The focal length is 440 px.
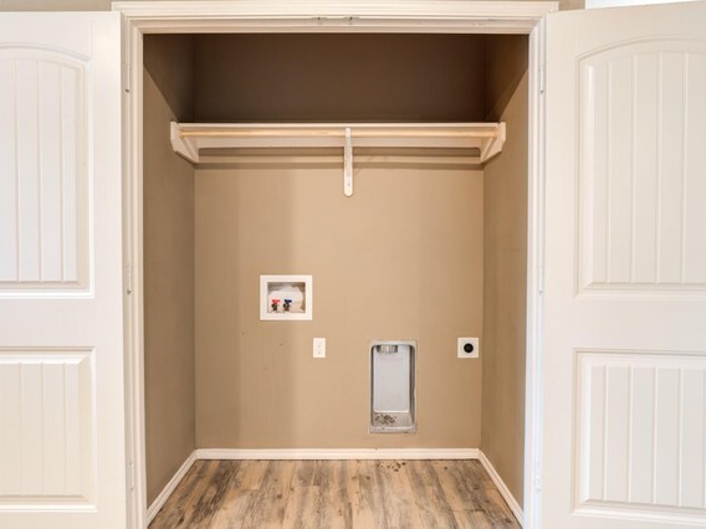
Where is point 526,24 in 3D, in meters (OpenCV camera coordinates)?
(0.64, -0.89, 1.64)

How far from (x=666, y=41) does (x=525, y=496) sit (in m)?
1.72

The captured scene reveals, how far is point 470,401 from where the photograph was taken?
250cm

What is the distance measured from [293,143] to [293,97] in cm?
30

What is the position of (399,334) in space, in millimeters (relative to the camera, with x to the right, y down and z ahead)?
(263, 398, 2482)

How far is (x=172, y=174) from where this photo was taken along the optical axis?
212cm

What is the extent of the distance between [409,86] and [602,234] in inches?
55.5

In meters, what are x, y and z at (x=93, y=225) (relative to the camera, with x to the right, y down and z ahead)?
(-0.93, -0.14, 1.55)

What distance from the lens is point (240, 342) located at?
246 centimetres

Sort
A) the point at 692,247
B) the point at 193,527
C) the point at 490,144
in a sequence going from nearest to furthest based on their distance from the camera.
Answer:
the point at 692,247 < the point at 193,527 < the point at 490,144

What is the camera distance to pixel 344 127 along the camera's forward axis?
221 centimetres

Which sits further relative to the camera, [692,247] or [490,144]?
[490,144]

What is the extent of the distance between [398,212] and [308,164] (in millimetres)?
571

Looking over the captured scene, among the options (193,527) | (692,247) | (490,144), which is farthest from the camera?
(490,144)

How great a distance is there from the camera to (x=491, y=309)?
2335mm

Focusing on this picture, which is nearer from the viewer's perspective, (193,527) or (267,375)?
(193,527)

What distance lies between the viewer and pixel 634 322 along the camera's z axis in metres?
1.55

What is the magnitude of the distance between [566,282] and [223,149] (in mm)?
1849

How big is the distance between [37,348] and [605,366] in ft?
6.68

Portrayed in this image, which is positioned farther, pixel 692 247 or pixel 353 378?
pixel 353 378

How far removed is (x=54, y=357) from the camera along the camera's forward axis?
1.55 meters

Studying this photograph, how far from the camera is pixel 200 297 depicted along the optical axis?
244 centimetres

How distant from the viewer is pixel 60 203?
1534 mm
